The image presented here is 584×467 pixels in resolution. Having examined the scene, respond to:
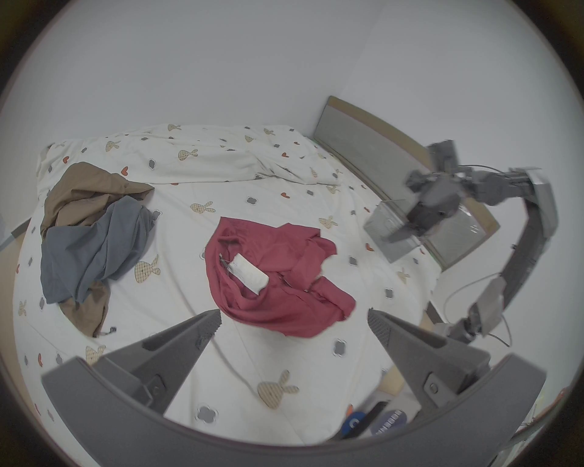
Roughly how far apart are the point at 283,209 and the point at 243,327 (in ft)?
1.350

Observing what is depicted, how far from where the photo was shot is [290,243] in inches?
16.02

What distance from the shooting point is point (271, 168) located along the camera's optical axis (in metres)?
0.661

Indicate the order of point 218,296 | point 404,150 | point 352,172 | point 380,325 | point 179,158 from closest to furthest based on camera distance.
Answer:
point 380,325 → point 218,296 → point 179,158 → point 404,150 → point 352,172

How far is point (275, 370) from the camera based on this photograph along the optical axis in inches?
10.48

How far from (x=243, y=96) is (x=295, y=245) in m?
1.008

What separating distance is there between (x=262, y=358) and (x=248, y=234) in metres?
0.292

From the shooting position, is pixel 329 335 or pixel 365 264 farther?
pixel 365 264

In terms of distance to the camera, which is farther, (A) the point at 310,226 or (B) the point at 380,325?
(A) the point at 310,226

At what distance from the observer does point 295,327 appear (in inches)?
10.98

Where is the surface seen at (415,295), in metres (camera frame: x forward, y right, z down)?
(0.515, 0.503, 0.248)

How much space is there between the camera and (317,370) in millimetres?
286

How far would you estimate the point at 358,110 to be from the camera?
957 mm

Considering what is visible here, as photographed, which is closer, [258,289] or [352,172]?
[258,289]

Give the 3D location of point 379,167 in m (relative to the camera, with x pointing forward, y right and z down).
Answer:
(0.938, 0.589, -0.448)

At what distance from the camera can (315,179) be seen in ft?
2.419

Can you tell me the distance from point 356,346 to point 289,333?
19.6 centimetres

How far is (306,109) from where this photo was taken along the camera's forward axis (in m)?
1.071

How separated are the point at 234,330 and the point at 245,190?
485mm

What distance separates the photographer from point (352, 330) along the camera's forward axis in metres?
0.368

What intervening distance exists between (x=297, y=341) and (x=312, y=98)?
1503 mm

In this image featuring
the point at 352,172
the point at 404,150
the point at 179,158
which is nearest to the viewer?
the point at 179,158

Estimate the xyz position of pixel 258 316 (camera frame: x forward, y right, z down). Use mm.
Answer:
(269, -62, 152)
